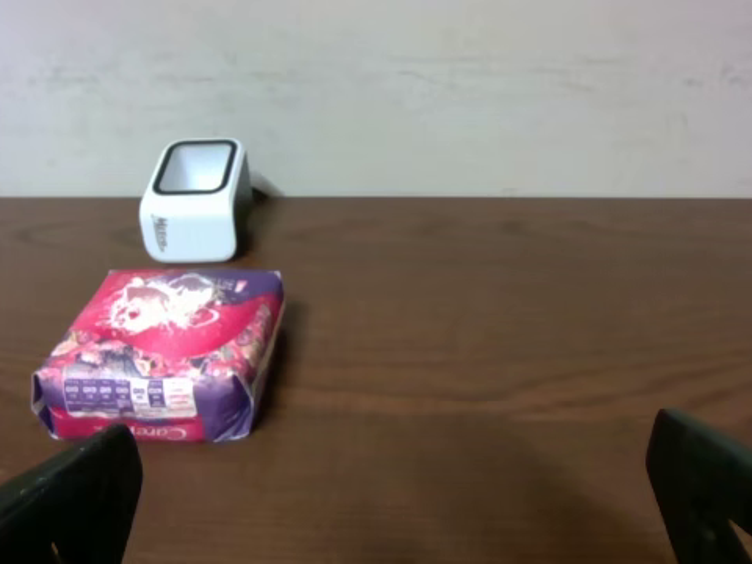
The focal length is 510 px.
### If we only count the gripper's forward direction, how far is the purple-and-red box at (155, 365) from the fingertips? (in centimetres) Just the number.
16.3

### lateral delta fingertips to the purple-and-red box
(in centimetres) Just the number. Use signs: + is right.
-12.7

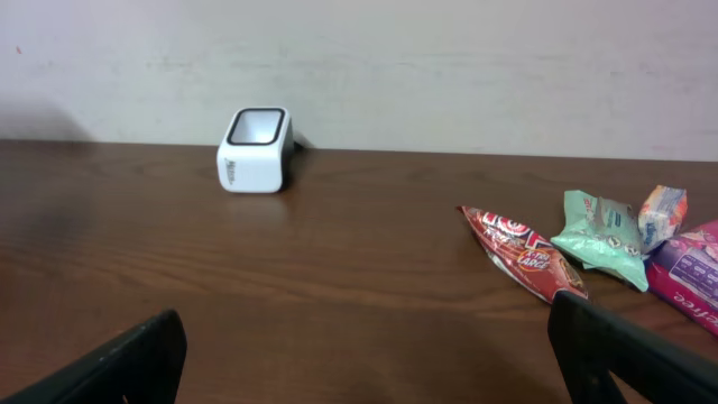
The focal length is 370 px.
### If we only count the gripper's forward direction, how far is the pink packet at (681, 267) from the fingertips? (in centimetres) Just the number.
17.8

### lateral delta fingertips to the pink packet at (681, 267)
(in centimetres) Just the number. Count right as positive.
+26.8

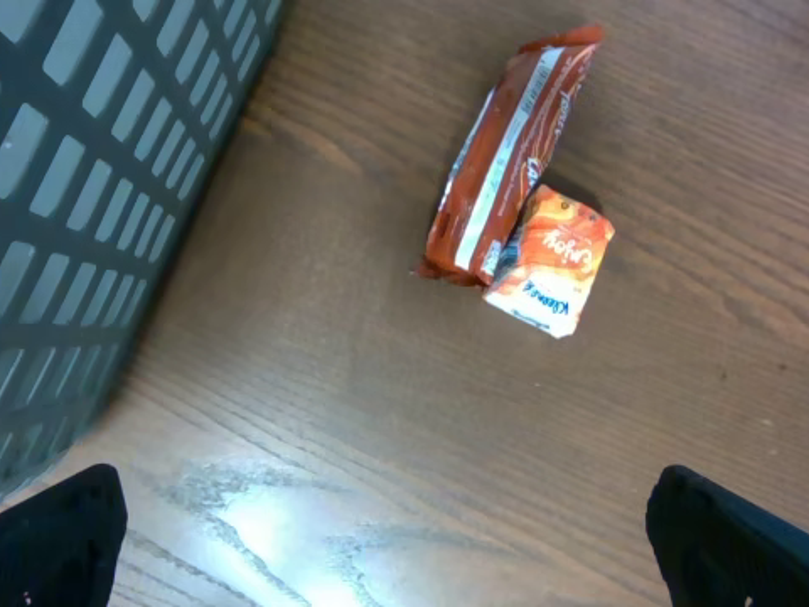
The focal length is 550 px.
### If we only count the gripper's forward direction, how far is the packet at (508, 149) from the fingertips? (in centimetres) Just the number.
24.8

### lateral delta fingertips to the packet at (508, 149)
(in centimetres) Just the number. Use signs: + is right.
+7.1

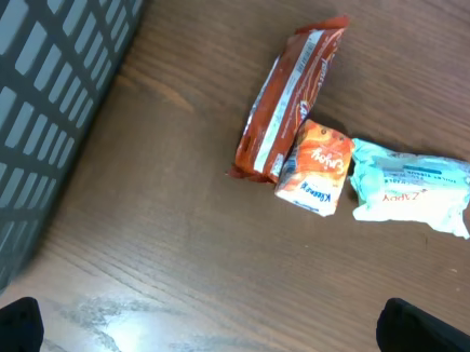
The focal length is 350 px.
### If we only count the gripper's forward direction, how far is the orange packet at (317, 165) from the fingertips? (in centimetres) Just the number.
21.5

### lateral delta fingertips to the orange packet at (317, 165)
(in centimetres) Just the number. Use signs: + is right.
+9.5

